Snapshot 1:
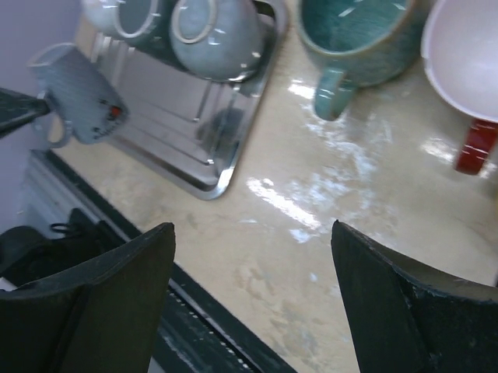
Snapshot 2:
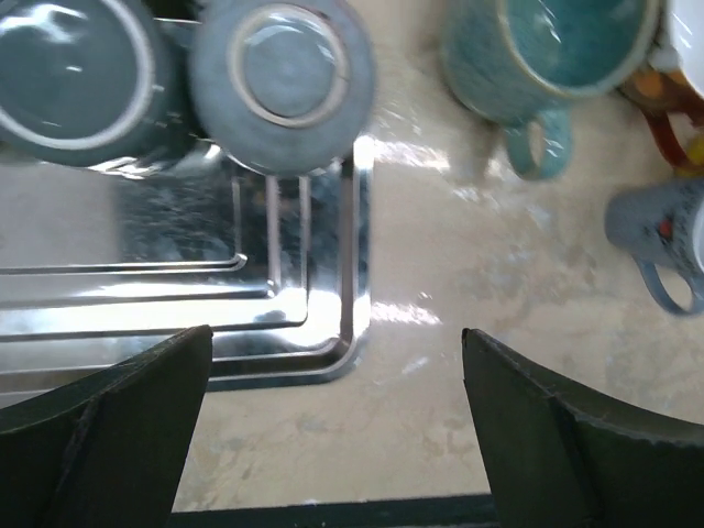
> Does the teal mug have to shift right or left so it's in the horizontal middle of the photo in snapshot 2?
left
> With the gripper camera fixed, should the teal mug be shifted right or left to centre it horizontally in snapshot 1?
left
